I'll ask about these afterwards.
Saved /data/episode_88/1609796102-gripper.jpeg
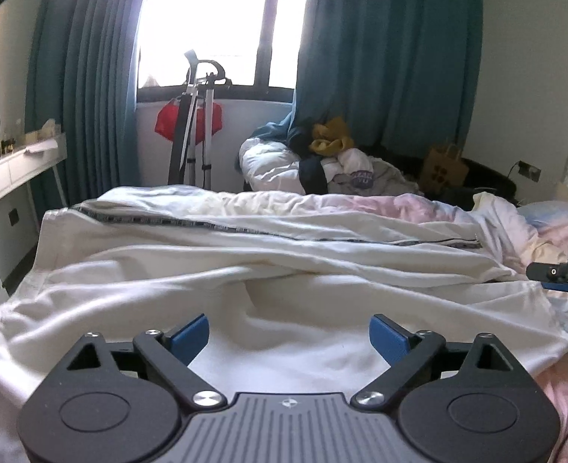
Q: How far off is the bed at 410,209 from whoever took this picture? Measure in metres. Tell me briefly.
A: Around 0.76 metres.
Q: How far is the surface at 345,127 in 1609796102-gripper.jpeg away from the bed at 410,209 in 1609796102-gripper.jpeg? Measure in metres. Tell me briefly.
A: 0.90 metres or so.
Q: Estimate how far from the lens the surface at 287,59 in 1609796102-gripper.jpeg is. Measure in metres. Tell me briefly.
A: Somewhere near 1.66 metres.
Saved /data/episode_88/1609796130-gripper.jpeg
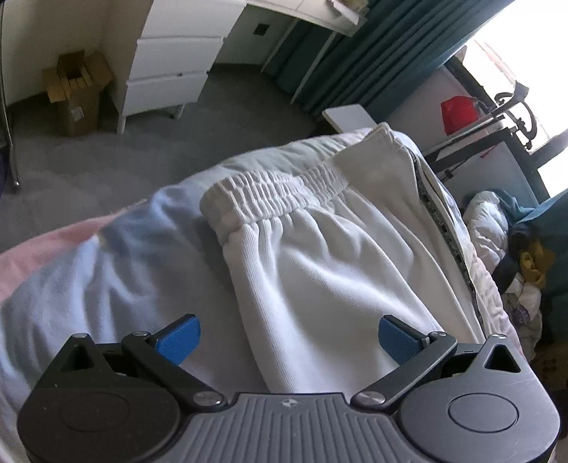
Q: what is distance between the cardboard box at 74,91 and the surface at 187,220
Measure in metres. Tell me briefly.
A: 0.95 metres
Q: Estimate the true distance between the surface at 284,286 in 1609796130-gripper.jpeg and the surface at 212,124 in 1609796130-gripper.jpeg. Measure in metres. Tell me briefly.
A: Just about 1.27 metres.
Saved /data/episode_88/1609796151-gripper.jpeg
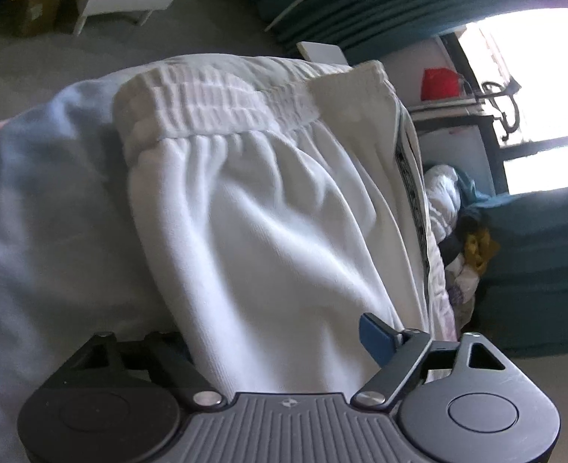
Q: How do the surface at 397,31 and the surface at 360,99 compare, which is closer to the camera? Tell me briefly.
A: The surface at 360,99, it seems.
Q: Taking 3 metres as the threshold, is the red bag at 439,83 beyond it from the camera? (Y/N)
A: N
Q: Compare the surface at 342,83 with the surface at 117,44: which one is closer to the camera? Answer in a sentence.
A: I'd say the surface at 342,83.
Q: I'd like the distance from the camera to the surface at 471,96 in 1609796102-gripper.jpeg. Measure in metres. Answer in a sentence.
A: I'd say 1.68 metres.
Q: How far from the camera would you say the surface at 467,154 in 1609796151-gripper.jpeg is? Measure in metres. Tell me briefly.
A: 1.34 metres from the camera.
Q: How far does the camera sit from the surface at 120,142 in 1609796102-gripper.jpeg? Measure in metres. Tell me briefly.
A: About 1.43 metres.
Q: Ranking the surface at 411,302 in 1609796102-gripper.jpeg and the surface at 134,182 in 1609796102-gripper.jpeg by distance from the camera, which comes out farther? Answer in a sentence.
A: That would be the surface at 134,182 in 1609796102-gripper.jpeg.
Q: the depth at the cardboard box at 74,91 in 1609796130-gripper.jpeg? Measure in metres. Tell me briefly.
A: 0.69 metres.
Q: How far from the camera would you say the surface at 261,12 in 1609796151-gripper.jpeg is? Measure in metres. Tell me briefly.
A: Maybe 1.40 metres.
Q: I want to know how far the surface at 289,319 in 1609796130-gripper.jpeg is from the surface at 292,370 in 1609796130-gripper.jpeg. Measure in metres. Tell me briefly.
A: Approximately 0.04 metres.
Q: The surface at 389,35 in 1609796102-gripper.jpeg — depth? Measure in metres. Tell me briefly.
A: Somewhere near 1.46 metres.
